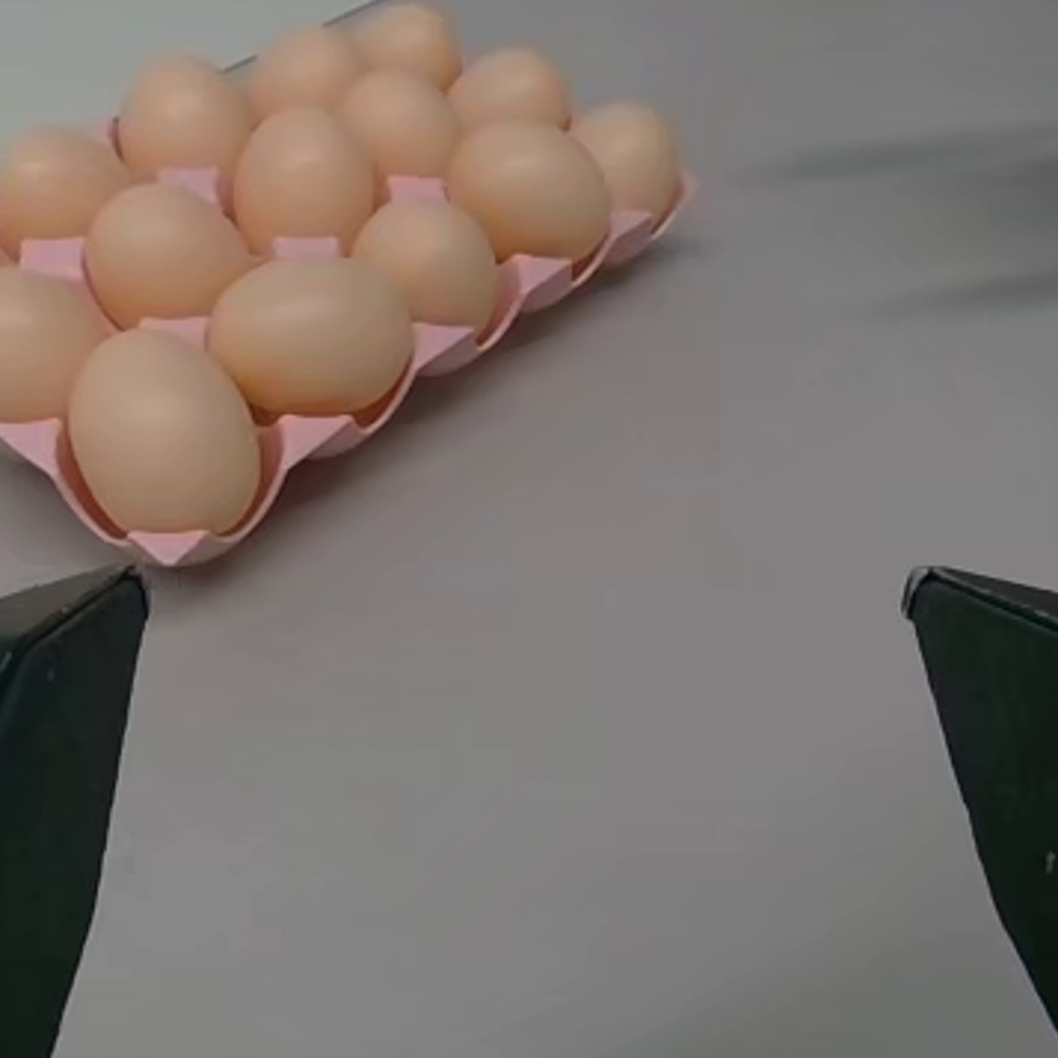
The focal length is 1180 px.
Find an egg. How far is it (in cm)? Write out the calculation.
Pixel: (309, 333)
Edges: (208, 336), (410, 336)
Span in the image = 410 - 208 = 202 px
True span ≈ 4.7 cm
Distance from the camera = focal length · true span / span in the image = 1180 · 4.7 / 202 = 27.5 cm
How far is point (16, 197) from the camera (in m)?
0.30
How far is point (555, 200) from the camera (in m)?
0.32
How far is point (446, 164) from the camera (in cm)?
33.7
